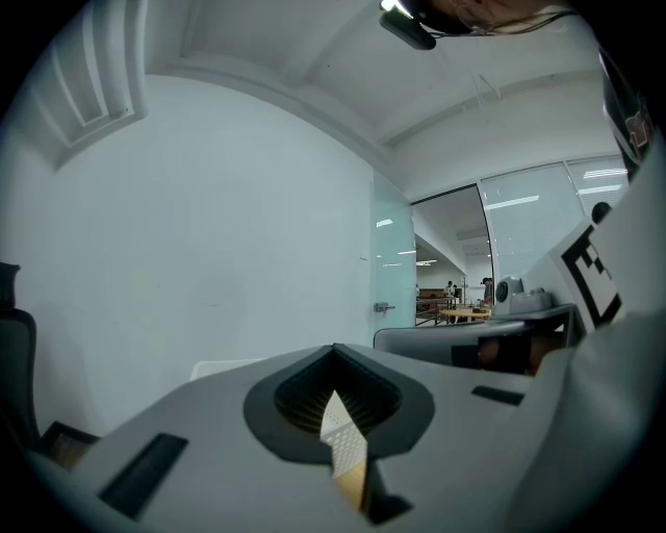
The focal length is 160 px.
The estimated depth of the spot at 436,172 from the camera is one hundred seventy-three centimetres.
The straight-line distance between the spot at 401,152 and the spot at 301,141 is one hundred ninety-seven centimetres.
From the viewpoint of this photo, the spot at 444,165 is one hundred sixty-three centimetres away.
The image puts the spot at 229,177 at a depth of seventy-two centimetres.
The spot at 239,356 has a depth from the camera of seventy centimetres.
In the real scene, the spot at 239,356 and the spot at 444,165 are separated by two hundred eighty-nine centimetres, point to point.
